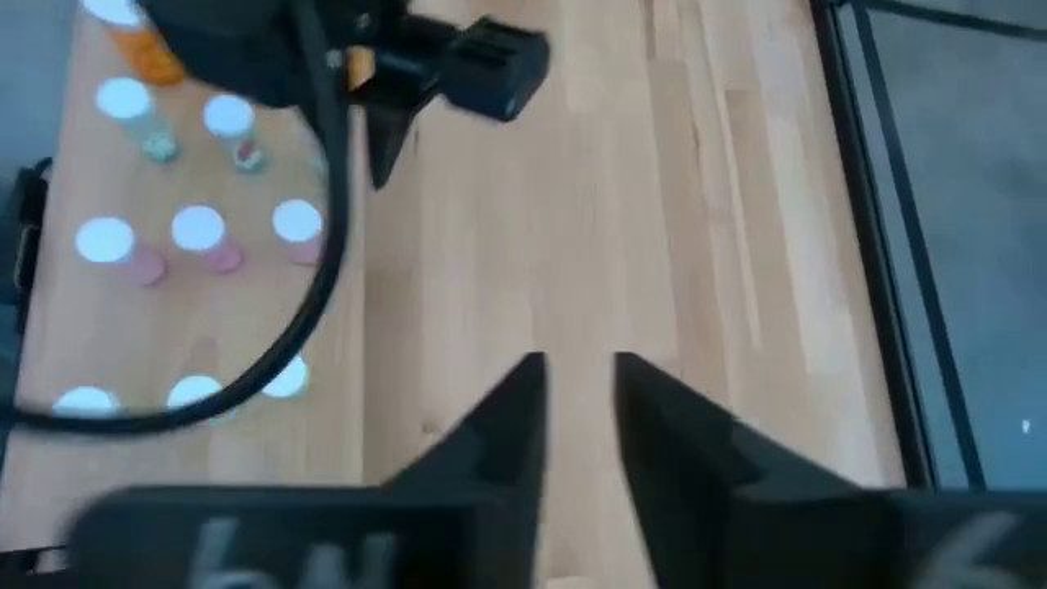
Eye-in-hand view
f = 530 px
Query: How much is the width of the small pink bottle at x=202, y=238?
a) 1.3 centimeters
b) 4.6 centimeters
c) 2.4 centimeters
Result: c
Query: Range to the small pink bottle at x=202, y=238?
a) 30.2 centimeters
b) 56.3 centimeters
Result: a
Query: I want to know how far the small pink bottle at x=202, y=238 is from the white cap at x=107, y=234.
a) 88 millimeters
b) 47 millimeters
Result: b
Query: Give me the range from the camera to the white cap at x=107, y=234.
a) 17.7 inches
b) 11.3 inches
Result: b
